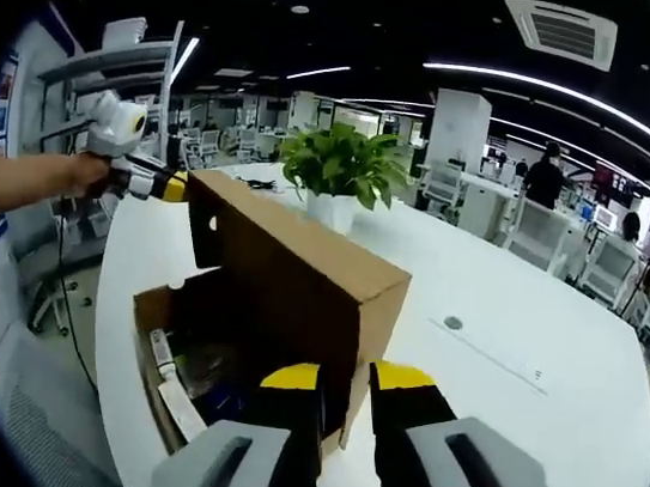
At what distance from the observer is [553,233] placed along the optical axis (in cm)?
126.0

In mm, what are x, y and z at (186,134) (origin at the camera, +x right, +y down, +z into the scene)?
(-3411, -2643, 5064)

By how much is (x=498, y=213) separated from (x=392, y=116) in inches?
164.72

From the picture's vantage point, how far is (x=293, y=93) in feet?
19.709

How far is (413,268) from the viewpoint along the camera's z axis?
614 millimetres

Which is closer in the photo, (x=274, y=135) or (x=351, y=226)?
(x=351, y=226)

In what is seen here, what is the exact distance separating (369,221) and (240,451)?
86.1 centimetres

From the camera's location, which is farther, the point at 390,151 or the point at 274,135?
the point at 274,135

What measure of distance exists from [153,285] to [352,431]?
46.8 cm

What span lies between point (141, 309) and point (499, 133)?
7182mm

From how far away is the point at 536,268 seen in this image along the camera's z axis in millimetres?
678

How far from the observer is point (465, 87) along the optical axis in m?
4.048

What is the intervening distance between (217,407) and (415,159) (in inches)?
236.28

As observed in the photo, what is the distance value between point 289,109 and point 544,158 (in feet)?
20.240

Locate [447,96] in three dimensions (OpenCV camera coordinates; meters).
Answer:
(2.609, -3.316, 4.429)

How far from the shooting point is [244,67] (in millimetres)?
4974

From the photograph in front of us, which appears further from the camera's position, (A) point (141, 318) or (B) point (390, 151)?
(B) point (390, 151)

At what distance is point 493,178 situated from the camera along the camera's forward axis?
4257 millimetres

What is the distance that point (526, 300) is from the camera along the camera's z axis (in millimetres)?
501

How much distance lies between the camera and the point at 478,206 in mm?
2620

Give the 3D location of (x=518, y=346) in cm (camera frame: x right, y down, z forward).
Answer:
(38.2, 20.4, 36.2)

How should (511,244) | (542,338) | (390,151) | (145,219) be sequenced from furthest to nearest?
(511,244) > (145,219) > (390,151) > (542,338)

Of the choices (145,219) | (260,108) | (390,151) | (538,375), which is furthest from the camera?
(260,108)
